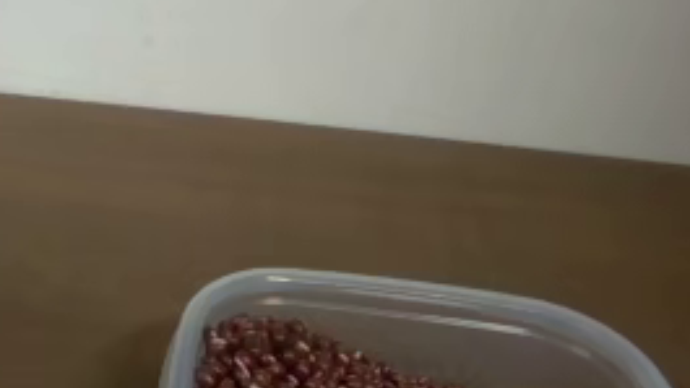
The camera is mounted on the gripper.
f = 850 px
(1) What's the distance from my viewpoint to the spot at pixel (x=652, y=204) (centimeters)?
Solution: Approx. 59.2cm.
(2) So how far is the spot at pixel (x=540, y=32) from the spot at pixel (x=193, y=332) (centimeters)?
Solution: Approx. 40.7cm.
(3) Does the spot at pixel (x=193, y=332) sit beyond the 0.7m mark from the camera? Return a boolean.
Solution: False
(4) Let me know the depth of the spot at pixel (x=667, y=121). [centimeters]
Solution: Approx. 64.8cm.
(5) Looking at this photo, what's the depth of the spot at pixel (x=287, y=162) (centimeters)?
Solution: Approx. 56.4cm.
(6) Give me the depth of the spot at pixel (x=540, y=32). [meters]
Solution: Approx. 0.610m.
